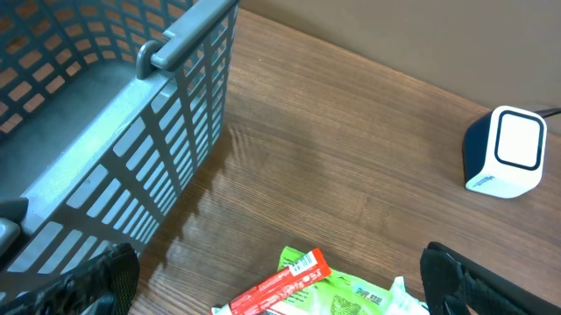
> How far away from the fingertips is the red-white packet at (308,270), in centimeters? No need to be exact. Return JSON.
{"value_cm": 26}
